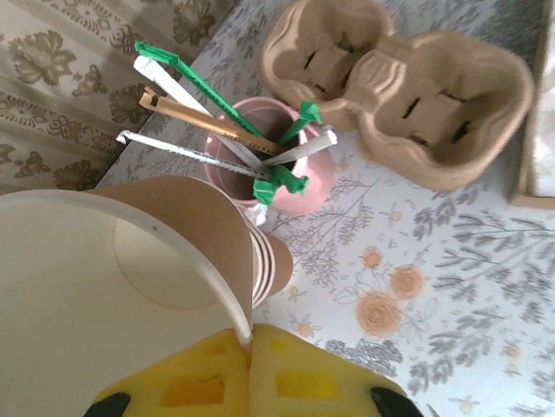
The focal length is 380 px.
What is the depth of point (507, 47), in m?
0.35
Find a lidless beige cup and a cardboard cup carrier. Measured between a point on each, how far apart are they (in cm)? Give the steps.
Lidless beige cup: at (73, 304), depth: about 14.0 cm
Cardboard cup carrier: at (398, 77), depth: about 30.6 cm
Gap across the image: about 23.2 cm
Depth gap = 30.6 - 14.0 = 16.6 cm
Straight-line distance = sqrt(gap across the image^2 + depth gap^2) = sqrt(23.2^2 + 16.6^2) = 28.5 cm
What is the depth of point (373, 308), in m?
0.38
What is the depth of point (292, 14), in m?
0.35
